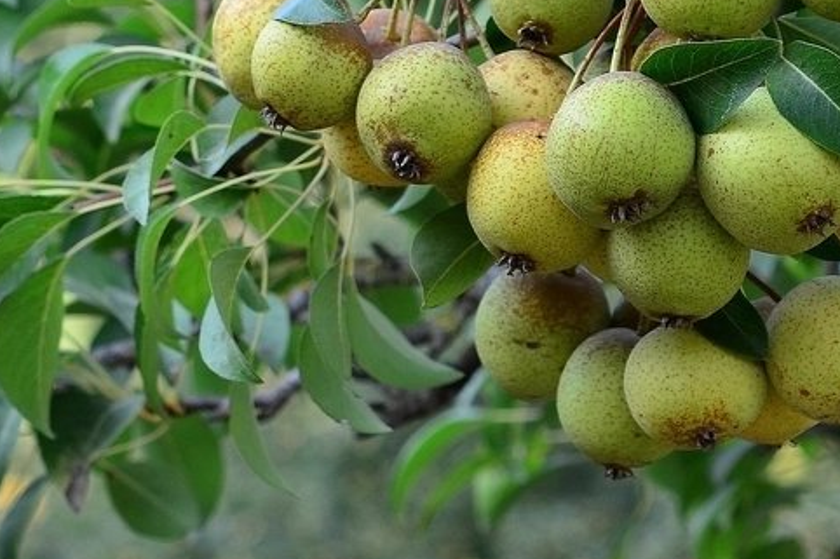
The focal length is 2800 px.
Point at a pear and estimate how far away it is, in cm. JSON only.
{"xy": [772, 180], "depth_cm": 71.6}
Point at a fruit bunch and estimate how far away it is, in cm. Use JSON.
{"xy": [645, 154], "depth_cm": 70.5}
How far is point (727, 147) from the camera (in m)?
0.72
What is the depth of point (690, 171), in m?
0.73
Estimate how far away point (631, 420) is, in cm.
78.8
